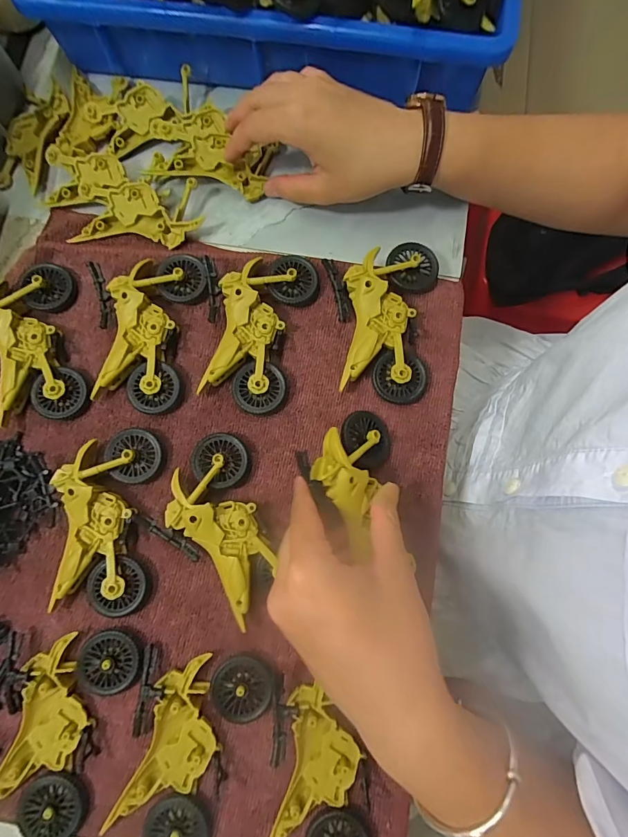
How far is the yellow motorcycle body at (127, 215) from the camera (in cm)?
30.5
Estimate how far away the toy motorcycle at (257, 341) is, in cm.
28.6
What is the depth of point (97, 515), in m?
0.253
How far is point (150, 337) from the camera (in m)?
0.277
